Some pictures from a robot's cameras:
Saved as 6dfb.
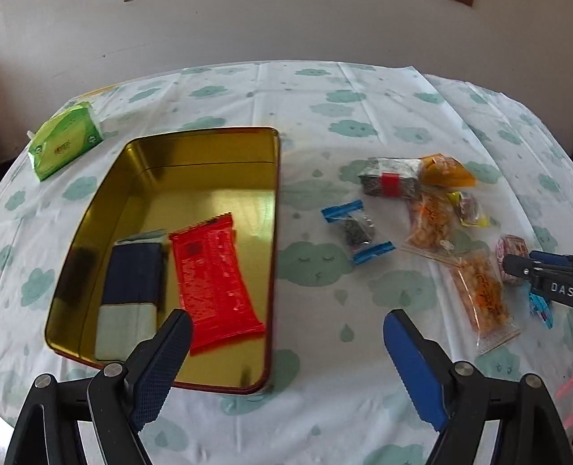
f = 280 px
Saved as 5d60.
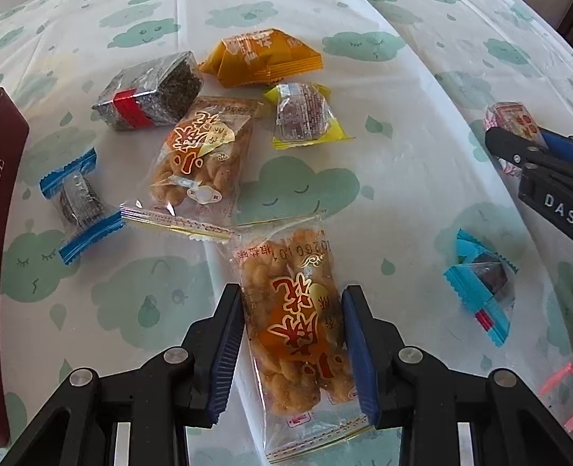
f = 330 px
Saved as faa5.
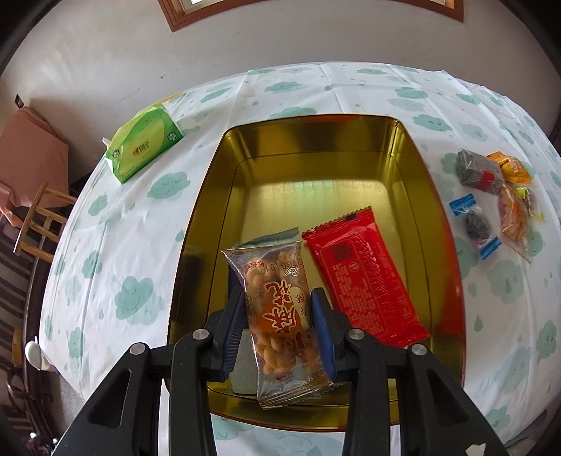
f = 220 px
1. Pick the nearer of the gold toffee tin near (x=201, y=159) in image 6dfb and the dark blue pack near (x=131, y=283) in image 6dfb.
The dark blue pack is in front.
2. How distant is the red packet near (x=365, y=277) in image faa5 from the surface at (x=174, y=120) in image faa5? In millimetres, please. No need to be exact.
Somewhere around 440 mm.
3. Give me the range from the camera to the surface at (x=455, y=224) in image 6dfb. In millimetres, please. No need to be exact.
Looks like 255 mm.
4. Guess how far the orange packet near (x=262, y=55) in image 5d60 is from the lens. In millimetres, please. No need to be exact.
Approximately 172 mm.
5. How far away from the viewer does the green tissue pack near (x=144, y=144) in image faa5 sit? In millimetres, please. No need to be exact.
About 265 mm from the camera.
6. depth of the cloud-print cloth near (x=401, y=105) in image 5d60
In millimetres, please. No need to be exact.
Depth: 199 mm.
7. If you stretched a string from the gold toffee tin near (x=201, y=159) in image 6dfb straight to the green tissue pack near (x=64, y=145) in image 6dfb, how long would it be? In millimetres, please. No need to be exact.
Roughly 256 mm.
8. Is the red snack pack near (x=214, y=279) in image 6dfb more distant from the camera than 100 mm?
Yes.
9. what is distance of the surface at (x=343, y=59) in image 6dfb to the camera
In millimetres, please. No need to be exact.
Approximately 1047 mm.
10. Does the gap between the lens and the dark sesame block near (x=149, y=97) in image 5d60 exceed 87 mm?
Yes.
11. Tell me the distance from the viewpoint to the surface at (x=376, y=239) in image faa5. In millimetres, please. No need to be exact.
The surface at (x=376, y=239) in image faa5 sits about 151 mm away.
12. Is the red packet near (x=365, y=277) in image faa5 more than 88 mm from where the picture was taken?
Yes.
